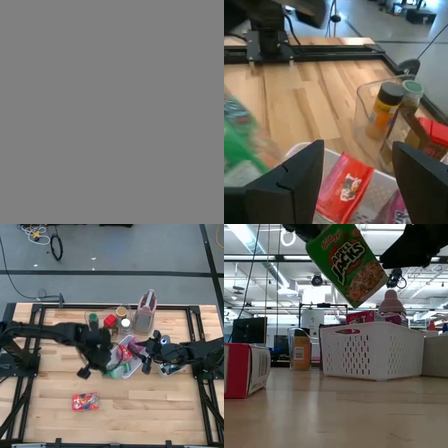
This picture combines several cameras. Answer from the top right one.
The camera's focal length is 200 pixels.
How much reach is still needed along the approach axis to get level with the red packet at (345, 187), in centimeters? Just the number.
6.3
